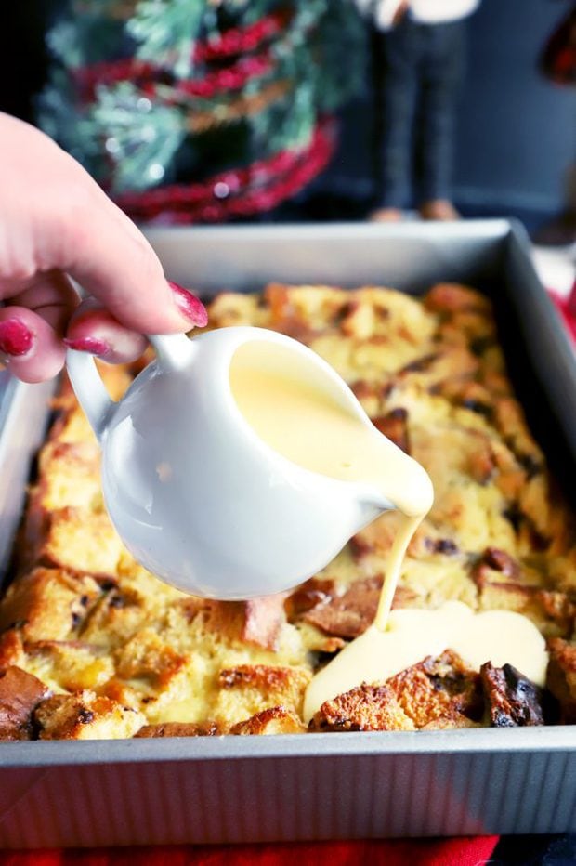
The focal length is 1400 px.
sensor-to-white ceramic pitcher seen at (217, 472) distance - 15.9 inches
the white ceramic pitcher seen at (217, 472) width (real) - 3.1 inches
